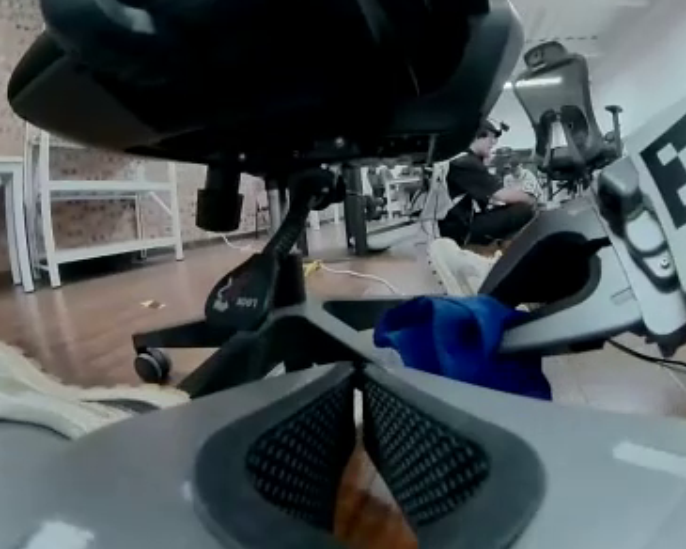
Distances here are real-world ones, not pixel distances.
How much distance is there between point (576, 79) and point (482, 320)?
6.158 feet

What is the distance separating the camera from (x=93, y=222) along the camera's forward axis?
191.5cm

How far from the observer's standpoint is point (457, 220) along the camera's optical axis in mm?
1559

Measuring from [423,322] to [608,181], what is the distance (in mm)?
132

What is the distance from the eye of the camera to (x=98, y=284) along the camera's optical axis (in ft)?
4.440

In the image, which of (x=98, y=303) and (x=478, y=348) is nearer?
(x=478, y=348)

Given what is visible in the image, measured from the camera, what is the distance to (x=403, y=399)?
0.087 metres

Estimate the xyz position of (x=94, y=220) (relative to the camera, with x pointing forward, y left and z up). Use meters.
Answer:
(1.928, 2.085, 0.364)

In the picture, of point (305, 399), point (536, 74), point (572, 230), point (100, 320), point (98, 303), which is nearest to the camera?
point (305, 399)

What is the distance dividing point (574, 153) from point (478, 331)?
1.780 meters

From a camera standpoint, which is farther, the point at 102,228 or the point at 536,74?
the point at 102,228

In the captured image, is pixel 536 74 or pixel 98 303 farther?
pixel 536 74

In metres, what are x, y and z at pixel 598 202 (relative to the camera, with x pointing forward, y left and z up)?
(0.132, -0.157, 0.038)

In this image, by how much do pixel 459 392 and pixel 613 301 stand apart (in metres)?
0.113

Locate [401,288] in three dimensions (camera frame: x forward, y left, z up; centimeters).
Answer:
(97.3, -20.0, -5.1)

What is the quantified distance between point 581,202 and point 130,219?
298.4cm

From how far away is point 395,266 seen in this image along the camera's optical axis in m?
1.326

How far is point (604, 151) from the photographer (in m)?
1.147

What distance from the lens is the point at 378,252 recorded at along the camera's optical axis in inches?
66.63

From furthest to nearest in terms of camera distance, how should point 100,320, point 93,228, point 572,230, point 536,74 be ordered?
point 93,228
point 536,74
point 100,320
point 572,230

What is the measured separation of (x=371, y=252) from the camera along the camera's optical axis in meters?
1.715

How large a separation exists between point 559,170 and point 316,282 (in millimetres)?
1556

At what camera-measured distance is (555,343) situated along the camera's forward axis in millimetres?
138
